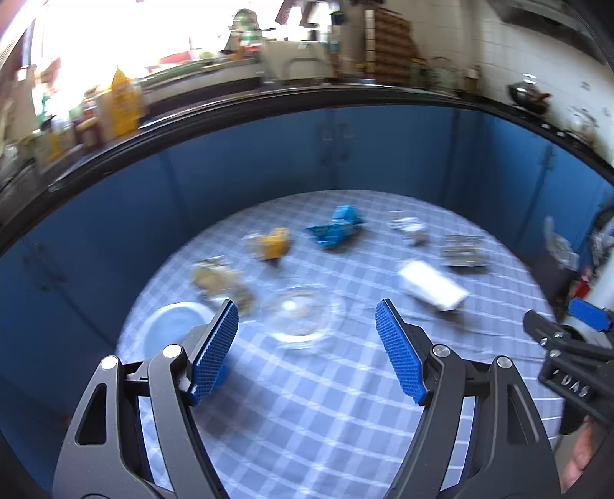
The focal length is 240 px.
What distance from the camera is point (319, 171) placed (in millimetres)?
560

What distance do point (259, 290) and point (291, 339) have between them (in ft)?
0.25

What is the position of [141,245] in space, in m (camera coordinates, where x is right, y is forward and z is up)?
(-0.333, 0.397, 0.004)

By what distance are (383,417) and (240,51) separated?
3.607 feet

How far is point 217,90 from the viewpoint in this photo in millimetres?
723

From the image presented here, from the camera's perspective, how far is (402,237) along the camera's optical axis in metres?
0.33

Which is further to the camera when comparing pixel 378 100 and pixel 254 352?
pixel 378 100

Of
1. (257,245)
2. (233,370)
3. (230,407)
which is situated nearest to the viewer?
(230,407)

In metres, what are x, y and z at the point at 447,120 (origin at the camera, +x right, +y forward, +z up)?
(0.585, 0.750, 0.525)

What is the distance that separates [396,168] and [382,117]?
203 mm

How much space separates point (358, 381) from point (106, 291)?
0.53m

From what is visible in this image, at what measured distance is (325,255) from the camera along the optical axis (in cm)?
31.2

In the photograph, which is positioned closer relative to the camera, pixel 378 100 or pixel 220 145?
pixel 220 145

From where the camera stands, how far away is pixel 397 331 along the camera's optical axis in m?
0.09

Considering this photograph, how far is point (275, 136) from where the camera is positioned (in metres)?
0.45

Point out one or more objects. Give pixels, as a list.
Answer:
- clear glass dish [303, 317]

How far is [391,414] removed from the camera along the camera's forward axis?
0.514 ft

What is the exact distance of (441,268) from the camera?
0.28 metres
